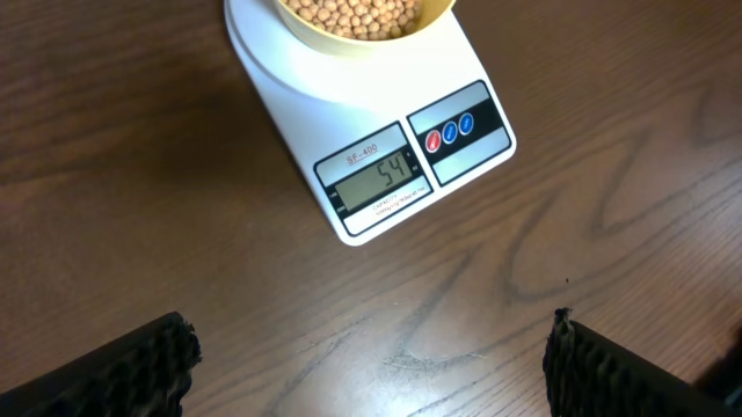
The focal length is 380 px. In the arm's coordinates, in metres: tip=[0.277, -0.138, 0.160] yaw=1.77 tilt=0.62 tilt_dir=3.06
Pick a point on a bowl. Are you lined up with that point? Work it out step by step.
Bowl: pixel (326, 42)
Going straight down, the gripper lands at: (324, 291)
Error right in the picture ≈ -0.009 m
Error up in the picture ≈ 0.132 m
Picture right, in the arm's axes = (cos(yaw), sin(yaw)) = (cos(1.77), sin(1.77)) = (-0.198, 0.980)
Picture up, in the arm's axes = (-sin(yaw), cos(yaw)) = (-0.980, -0.198)
Move = error right · picture right + error up · picture up = -0.009 · (-0.198, 0.980) + 0.132 · (-0.980, -0.198) = (-0.128, -0.035) m
Target = tip + move = (0.277, -0.138) + (-0.128, -0.035) = (0.149, -0.173) m
Distance to move = √((-0.128)² + (-0.035)²) = 0.133 m
Lined up (within 0.02 m)? 0.133 ≥ 0.02, so no
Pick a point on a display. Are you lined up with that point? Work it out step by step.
Display: pixel (387, 173)
Going straight down, the gripper lands at: (324, 291)
Error right in the picture ≈ 0.039 m
Error up in the picture ≈ 0.080 m
Picture right, in the arm's axes = (cos(yaw), sin(yaw)) = (cos(1.77), sin(1.77)) = (-0.198, 0.980)
Picture up, in the arm's axes = (-sin(yaw), cos(yaw)) = (-0.980, -0.198)
Move = error right · picture right + error up · picture up = 0.039 · (-0.198, 0.980) + 0.080 · (-0.980, -0.198) = (-0.086, 0.022) m
Target = tip + move = (0.277, -0.138) + (-0.086, 0.022) = (0.191, -0.116) m
Distance to move = √((-0.086)² + 0.022²) = 0.089 m
Lined up (within 0.02 m)? 0.089 ≥ 0.02, so no
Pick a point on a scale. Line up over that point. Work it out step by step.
Scale: pixel (390, 119)
Going straight down, the gripper lands at: (324, 291)
Error right in the picture ≈ 0.038 m
Error up in the picture ≈ 0.115 m
Picture right, in the arm's axes = (cos(yaw), sin(yaw)) = (cos(1.77), sin(1.77)) = (-0.198, 0.980)
Picture up, in the arm's axes = (-sin(yaw), cos(yaw)) = (-0.980, -0.198)
Move = error right · picture right + error up · picture up = 0.038 · (-0.198, 0.980) + 0.115 · (-0.980, -0.198) = (-0.120, 0.014) m
Target = tip + move = (0.277, -0.138) + (-0.120, 0.014) = (0.157, -0.124) m
Distance to move = √((-0.120)² + 0.014²) = 0.121 m
Lined up already (within 0.02 m)? 0.121 ≥ 0.02, so no
